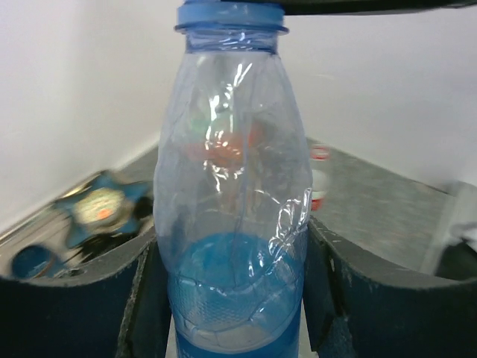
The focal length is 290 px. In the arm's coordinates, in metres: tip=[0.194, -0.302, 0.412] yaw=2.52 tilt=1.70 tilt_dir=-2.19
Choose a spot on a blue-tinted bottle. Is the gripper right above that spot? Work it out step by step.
Blue-tinted bottle: pixel (232, 186)
Where the gripper would land: below the picture
Gap right in the picture: about 0.002 m
Gap up in the picture: about -0.033 m (as if seen from straight overhead; perspective puts the point's pixel above the landing spot)
Picture right, in the arm's axes = (cos(yaw), sin(yaw)) = (cos(2.52), sin(2.52)) = (-0.813, 0.582)
Picture up, in the arm's axes = (-sin(yaw), cos(yaw)) = (-0.582, -0.813)
Move = gap right * picture right + gap up * picture up = 0.002 * (-0.813, 0.582) + (-0.033) * (-0.582, -0.813) = (0.018, 0.028) m
Goal = tip + move = (0.194, -0.302) + (0.018, 0.028) = (0.212, -0.274) m
Length of the move = sqrt(0.018^2 + 0.028^2) = 0.033 m
Lined up (within 0.02 m)? 0.033 >= 0.02, so no
